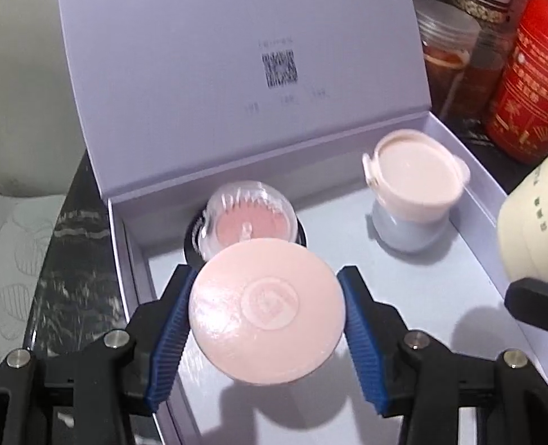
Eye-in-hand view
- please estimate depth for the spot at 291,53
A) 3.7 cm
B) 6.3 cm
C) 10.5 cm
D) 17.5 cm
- D) 17.5 cm
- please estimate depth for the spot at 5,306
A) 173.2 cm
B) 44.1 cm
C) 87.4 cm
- B) 44.1 cm
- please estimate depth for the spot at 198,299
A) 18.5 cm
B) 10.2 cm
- B) 10.2 cm
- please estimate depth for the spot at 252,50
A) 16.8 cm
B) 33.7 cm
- A) 16.8 cm
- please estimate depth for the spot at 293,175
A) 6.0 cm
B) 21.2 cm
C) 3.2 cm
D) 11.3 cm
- B) 21.2 cm
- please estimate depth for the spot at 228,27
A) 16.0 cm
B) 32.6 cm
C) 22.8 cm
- A) 16.0 cm
